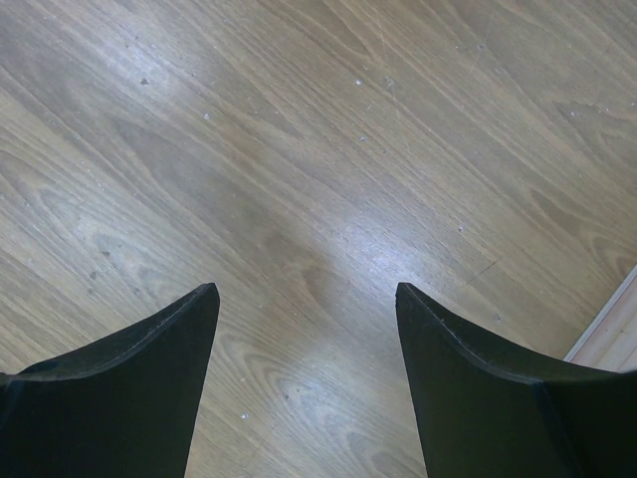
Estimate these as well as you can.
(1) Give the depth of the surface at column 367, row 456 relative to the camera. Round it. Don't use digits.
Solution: twenty-seven centimetres
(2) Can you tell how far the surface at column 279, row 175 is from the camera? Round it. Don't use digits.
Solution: twenty-six centimetres
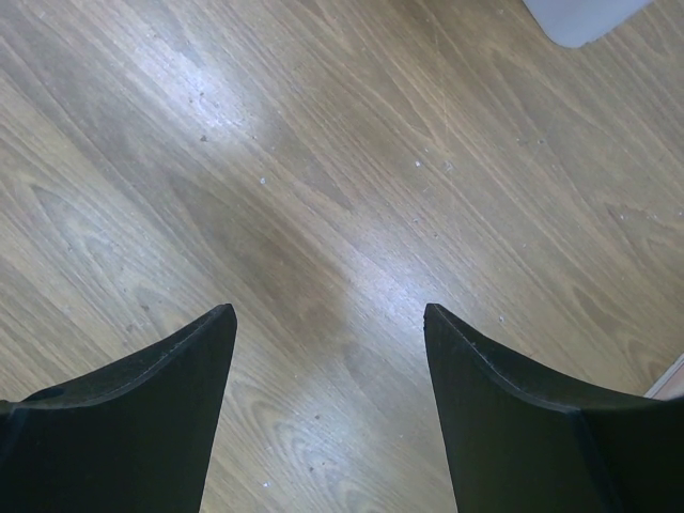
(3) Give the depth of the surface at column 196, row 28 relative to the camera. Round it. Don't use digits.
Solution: twenty-seven centimetres
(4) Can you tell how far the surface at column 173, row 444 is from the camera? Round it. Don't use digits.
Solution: ten centimetres
